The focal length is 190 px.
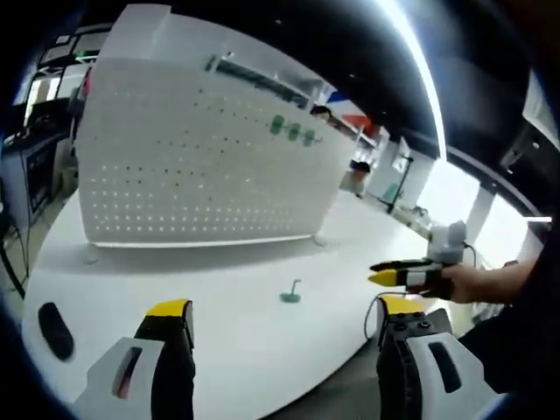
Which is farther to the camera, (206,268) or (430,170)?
(430,170)

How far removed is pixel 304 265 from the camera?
0.501 metres

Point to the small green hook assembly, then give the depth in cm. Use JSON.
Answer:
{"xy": [290, 294], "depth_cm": 37.8}

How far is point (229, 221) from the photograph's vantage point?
432mm

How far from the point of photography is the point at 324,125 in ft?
1.449

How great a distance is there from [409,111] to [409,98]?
567 millimetres

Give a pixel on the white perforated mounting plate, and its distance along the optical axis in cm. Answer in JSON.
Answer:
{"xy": [201, 166], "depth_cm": 32.6}

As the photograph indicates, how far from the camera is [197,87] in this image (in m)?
0.240

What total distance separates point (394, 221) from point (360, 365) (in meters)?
1.668

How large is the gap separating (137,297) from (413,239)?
67.38 inches

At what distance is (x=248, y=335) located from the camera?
0.257 metres

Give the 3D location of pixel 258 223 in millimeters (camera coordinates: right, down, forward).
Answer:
(-64, 26, 490)

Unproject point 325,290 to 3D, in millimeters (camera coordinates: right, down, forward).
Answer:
(105, 190, 429)

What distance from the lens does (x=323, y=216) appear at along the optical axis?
0.651 metres

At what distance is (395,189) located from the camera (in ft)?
6.393

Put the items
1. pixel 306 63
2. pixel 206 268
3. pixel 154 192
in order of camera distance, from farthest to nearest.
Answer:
pixel 306 63 > pixel 206 268 > pixel 154 192

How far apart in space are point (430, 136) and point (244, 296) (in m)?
5.345

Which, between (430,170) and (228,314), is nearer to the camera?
(228,314)

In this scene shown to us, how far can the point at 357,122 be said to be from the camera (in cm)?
397.7

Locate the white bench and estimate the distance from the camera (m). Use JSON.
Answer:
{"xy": [236, 280], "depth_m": 0.365}
